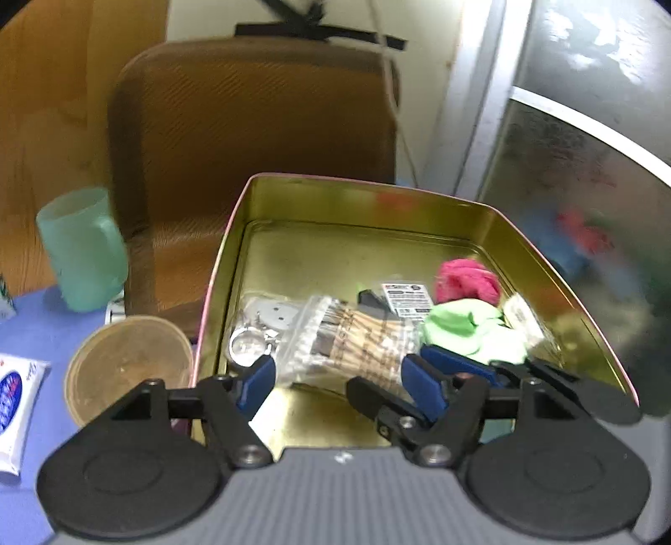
[request] camera to the spot at pixel (508,208) distance pls
[reply] 44.2 centimetres
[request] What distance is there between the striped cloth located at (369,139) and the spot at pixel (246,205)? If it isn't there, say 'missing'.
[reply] missing
[request] What depth does the camera see the green cloth at? If it isn't there, say 'missing'.
[reply] 21.4 centimetres
[request] is there a green mug here
(yes/no)
[reply] yes
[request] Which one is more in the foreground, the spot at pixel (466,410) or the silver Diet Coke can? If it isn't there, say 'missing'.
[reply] missing
[request] Give me the range from the camera to the spot at pixel (557,258).
[reply] 38.2 centimetres
